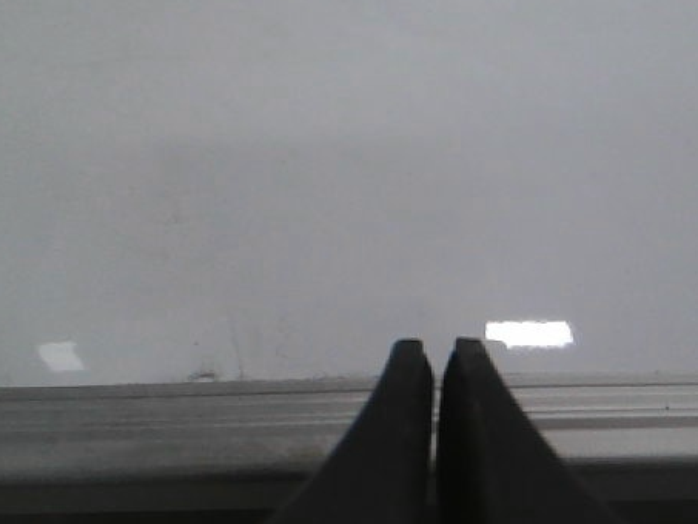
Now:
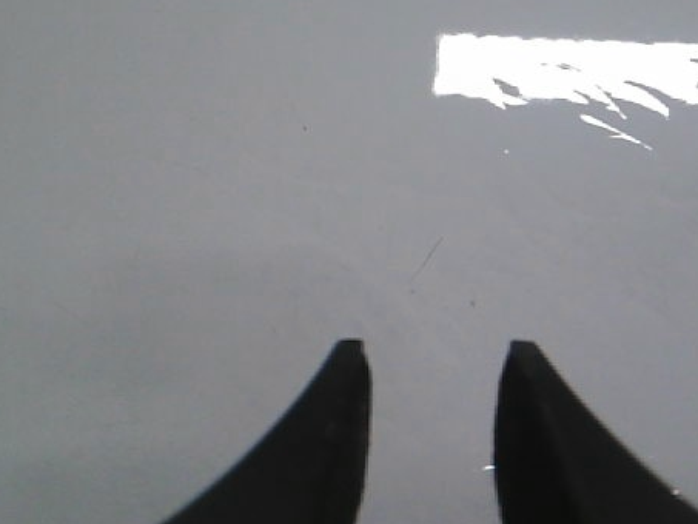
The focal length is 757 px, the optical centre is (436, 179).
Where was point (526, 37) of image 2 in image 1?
out of view
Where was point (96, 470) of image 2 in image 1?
[96, 116]
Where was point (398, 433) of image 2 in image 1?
[463, 53]
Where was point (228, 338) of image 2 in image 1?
out of view
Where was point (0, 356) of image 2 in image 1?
out of view
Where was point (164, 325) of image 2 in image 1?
out of view
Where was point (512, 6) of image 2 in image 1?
out of view
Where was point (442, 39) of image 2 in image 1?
out of view
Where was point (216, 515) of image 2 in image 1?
on the gripper
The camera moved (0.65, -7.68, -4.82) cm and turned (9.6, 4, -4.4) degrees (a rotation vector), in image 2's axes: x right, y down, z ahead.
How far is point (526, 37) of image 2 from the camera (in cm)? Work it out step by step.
Match in image 1: out of view, so can't triangulate
Depth by eye ≈ 26.6 cm
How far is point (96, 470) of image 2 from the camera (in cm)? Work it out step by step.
Match in image 1: (96, 116)
Lens distortion: small
With the camera's turn undone = (96, 116) rotated by (-9.6, -4, 4.4) degrees = (33, 214)
Shift in y = 214 − 470 = -256 px
Pixels from centre = 214 − 179 = 35 px
Depth = (focal length × move down − pixels from centre × move ahead) / shift = (757 × (-7.68) − 35 × (-4.82)) / (-256) = (-5813.76 − (-168.7)) / (-256) = -5645.06 / (-256) = 22.1 cm
